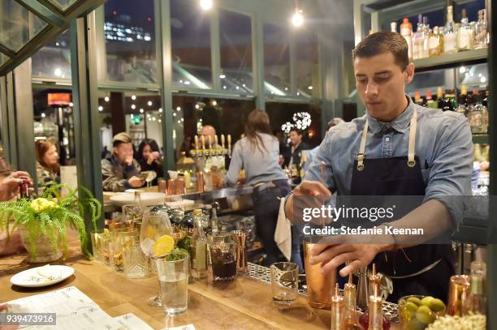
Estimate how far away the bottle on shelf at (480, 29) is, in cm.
269.7
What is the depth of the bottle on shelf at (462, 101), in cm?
293.8
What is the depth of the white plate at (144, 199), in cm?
279.8
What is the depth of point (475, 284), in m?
0.723
